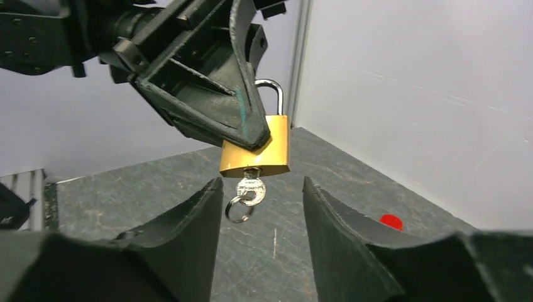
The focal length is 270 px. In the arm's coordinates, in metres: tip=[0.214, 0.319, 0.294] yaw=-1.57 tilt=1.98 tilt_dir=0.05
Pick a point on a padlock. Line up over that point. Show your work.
Padlock: at (267, 158)
Going straight down, the gripper lands at: (263, 183)
Error right in the picture: about 0.001 m
Error up in the picture: about -0.008 m, after correcting for the viewing angle (in raw pixels, the point is above the landing spot)
Picture right, in the arm's axes = (cos(yaw), sin(yaw)) = (cos(-1.57), sin(-1.57)) = (0.001, -1.000)
Picture up, in the arm's axes = (-sin(yaw), cos(yaw)) = (1.000, 0.001)
Move = error right * picture right + error up * picture up = 0.001 * (0.001, -1.000) + (-0.008) * (1.000, 0.001) = (-0.008, -0.001) m
Target = tip + move = (0.214, 0.319) + (-0.008, -0.001) = (0.206, 0.318) m
Distance to move = sqrt((-0.008)^2 + (-0.001)^2) = 0.008 m
Lined up before the move (within 0.02 m)? 0.008 < 0.02, so yes
